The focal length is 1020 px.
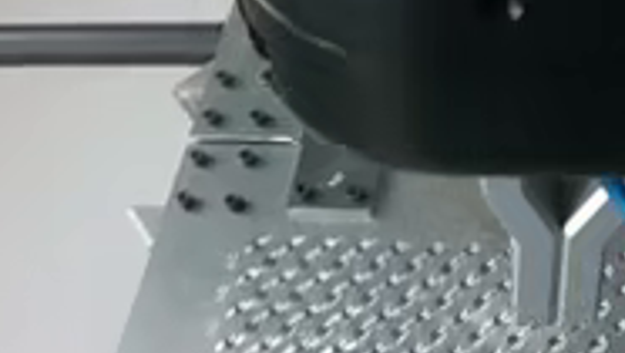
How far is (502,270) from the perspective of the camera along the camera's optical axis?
511 millimetres

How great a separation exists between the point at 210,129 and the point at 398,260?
0.156 metres

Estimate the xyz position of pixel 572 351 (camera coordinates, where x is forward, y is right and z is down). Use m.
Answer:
(0.474, 0.124, 0.083)

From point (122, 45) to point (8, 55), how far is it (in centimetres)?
8.8

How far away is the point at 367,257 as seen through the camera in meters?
0.541

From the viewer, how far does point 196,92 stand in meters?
0.675

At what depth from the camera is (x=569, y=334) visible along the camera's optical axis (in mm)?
478

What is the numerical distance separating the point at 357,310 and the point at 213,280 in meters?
0.086

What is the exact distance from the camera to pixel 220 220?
23.06 inches

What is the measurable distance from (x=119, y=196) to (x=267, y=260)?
3.647ft

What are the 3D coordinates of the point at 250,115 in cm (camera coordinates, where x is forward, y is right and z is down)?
(62.2, -3.6, -3.5)

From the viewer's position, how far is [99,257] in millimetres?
1581

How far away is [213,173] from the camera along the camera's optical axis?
1.990 ft

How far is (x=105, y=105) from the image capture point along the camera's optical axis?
1755 mm

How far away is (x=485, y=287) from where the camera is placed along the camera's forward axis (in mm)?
509

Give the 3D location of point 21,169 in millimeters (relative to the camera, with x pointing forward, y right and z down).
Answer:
(1728, -454, -7)
